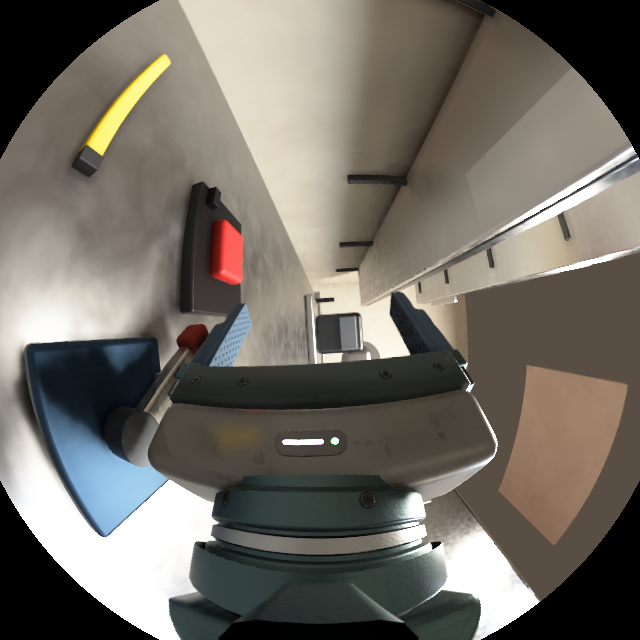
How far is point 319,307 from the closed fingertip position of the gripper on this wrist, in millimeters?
2059

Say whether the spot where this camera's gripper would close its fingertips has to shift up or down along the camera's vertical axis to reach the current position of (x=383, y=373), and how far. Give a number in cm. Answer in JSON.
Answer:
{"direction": "down", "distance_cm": 2.7}

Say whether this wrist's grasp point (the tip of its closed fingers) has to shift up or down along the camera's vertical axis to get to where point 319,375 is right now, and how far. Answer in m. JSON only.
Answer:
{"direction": "down", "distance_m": 0.028}

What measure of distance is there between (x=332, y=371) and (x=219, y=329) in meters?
0.088

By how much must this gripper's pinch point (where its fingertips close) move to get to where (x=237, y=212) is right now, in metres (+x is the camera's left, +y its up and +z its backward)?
(0.123, 0.153, -0.117)

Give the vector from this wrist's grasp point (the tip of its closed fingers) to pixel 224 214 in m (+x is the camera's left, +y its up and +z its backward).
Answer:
(0.108, 0.111, -0.046)

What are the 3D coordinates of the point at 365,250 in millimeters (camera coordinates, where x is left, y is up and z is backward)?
(-327, 499, -1472)

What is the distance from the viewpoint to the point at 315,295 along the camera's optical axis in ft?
7.294

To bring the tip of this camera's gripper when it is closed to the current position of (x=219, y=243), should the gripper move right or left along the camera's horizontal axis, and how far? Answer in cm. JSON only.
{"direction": "left", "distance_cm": 9.3}

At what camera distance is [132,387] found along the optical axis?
82mm

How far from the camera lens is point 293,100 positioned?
0.307 metres

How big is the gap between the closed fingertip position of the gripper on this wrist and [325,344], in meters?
1.058

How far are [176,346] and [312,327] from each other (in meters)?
1.013

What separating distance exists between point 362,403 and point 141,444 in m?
0.101

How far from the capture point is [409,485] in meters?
0.039

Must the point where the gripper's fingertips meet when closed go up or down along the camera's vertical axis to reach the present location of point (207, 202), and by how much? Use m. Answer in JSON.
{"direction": "up", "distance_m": 0.103}

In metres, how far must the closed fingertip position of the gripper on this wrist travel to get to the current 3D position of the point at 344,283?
2.539

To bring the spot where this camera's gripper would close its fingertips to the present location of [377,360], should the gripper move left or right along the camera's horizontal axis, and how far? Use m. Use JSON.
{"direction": "right", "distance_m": 0.022}

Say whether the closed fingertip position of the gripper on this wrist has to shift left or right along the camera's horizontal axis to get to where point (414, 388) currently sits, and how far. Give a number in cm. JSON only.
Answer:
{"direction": "right", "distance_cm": 3.2}

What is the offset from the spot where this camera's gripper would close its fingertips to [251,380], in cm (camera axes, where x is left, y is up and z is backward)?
(2.3, -3.0, 9.1)
